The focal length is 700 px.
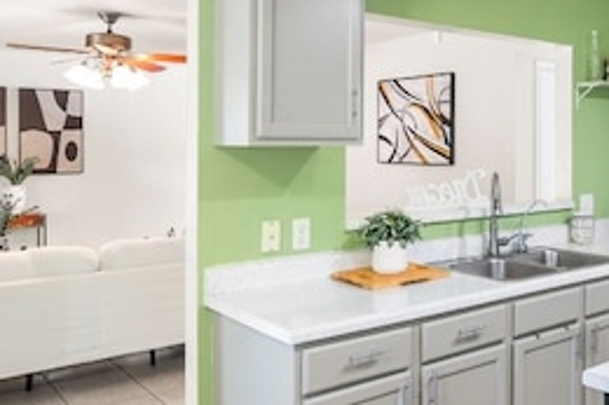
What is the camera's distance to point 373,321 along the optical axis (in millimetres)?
2292

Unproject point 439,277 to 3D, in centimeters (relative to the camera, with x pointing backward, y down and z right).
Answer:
(-288, 31, 57)

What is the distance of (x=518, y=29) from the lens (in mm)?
3523

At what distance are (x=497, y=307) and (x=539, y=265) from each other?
0.69 m

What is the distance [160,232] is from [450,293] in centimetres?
605

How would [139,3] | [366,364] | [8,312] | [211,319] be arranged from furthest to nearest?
[139,3]
[8,312]
[211,319]
[366,364]

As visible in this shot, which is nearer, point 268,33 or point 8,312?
point 268,33

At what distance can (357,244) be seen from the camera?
3107 millimetres

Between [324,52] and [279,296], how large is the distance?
913mm

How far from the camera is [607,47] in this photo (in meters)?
3.92

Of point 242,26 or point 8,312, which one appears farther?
point 8,312

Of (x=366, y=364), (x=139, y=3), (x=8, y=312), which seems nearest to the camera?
(x=366, y=364)

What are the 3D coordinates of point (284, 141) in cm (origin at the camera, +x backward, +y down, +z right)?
(-258, -22, -5)

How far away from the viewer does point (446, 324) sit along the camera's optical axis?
247 cm

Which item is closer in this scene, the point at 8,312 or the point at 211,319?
the point at 211,319

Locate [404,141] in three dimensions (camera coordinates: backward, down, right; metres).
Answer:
(-4.82, -0.42, 0.70)

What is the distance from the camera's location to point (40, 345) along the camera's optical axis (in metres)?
4.34

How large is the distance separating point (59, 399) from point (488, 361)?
2847mm

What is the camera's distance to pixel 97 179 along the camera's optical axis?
8.00 metres

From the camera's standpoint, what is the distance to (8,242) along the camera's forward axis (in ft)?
24.3

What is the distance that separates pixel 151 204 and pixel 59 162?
3.26ft

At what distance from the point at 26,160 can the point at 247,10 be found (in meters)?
5.69

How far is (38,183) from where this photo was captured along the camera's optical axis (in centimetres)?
776
